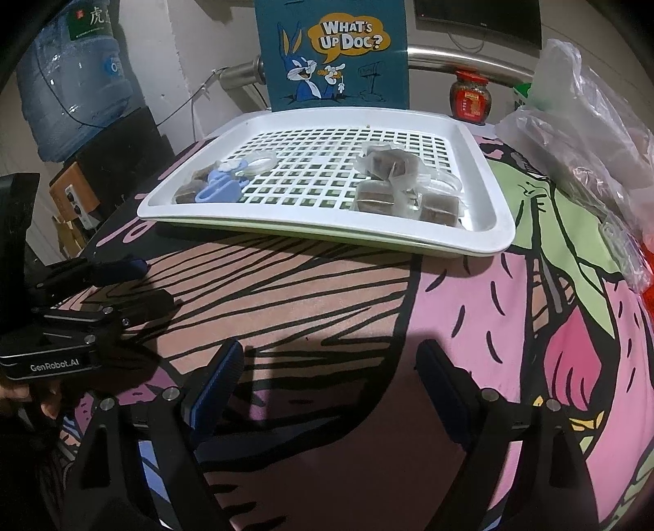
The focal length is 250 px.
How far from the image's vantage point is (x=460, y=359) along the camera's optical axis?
0.369 feet

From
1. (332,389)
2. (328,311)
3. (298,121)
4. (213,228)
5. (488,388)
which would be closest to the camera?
(488,388)

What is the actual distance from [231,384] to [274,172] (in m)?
0.20

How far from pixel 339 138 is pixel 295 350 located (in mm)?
258

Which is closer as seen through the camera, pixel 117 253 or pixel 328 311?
pixel 328 311

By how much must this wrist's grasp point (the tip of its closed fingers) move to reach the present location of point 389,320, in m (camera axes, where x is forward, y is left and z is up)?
(0.004, -0.032, 0.011)

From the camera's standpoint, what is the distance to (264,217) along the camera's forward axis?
142 millimetres

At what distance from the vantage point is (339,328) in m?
0.13

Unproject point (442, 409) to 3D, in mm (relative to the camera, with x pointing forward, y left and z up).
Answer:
(78, -43, -51)

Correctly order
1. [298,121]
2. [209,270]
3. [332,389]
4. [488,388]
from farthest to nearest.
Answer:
1. [298,121]
2. [209,270]
3. [332,389]
4. [488,388]

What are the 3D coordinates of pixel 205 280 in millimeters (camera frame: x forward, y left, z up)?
(168, 90, -4)

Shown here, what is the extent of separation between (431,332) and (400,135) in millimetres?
254

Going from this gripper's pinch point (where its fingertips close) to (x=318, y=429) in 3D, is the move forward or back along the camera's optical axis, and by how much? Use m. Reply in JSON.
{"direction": "back", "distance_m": 0.029}

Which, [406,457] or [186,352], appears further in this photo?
[186,352]

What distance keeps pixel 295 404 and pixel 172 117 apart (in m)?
0.64

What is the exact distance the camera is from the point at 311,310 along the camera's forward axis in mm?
143

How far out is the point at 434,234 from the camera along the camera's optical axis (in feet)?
0.40

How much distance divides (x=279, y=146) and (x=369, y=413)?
0.968ft

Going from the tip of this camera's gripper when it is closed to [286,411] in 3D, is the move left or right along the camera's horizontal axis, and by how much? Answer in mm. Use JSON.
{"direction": "left", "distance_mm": 21}

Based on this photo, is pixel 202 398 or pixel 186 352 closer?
pixel 202 398

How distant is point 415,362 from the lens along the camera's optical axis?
0.381ft

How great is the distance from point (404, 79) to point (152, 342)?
47.9 cm

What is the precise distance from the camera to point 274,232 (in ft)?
0.58

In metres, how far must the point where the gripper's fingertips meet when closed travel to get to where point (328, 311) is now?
0.02

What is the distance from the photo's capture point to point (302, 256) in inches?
6.72

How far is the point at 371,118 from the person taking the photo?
287 millimetres

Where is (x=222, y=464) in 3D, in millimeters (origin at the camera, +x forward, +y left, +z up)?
(89, 52, -94)
